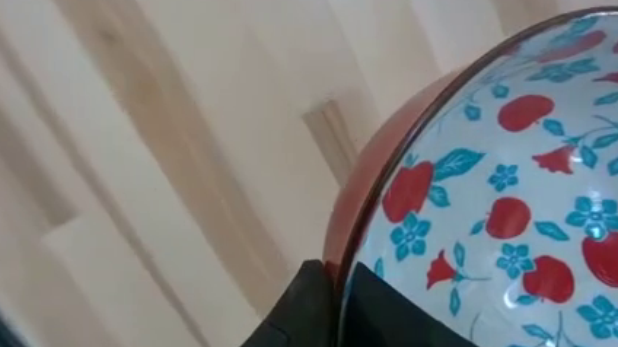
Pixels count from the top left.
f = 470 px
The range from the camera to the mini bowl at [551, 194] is 6.0 inches.
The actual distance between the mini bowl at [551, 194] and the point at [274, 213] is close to 7.1 inches.
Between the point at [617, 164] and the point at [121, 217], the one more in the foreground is the point at [617, 164].
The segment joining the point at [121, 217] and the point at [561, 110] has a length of 9.7 inches.
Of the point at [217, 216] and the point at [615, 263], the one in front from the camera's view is the point at [615, 263].
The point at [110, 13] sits 10.5 inches from the camera.
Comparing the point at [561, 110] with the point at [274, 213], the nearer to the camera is the point at [561, 110].
